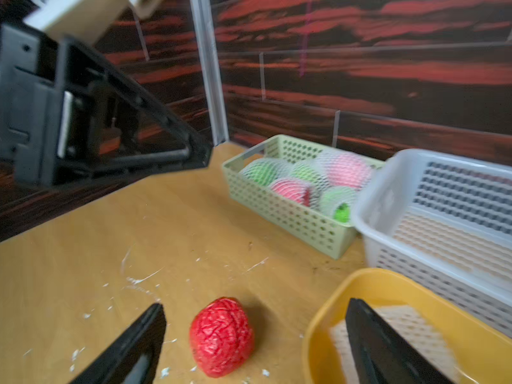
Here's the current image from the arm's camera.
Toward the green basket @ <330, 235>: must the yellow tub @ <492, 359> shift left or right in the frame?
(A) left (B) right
A
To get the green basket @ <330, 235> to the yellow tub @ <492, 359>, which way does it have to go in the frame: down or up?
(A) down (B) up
A
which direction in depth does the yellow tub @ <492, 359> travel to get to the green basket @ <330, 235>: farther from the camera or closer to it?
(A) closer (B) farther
B
